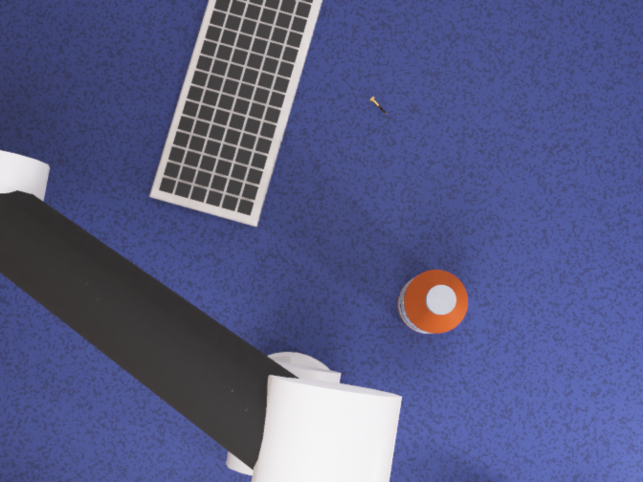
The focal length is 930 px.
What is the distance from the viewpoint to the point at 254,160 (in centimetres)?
109.4

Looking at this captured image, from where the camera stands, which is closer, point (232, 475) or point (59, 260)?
point (59, 260)

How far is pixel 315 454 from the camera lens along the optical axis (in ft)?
2.20

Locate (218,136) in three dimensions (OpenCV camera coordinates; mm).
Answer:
(-121, -123, 1097)

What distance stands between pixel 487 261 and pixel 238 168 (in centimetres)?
31.2

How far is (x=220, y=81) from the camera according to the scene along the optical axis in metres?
1.10

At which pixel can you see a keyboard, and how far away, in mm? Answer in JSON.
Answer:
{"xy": [235, 106], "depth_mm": 1100}

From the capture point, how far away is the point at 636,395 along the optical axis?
107.9 cm

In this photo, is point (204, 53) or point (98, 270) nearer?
point (98, 270)

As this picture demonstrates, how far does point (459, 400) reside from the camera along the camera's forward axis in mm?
1080

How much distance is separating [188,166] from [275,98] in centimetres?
13.0

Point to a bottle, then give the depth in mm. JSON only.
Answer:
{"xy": [432, 302], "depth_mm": 941}

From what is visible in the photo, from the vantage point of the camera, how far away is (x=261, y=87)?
110.5 cm

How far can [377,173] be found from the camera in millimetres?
1108

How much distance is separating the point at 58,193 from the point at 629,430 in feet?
2.37

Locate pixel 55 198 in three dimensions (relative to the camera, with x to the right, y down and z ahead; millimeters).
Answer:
(-314, -50, 1109)

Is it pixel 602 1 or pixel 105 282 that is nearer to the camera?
pixel 105 282

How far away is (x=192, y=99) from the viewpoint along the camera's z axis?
1.10 m

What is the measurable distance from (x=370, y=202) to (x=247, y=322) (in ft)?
0.67
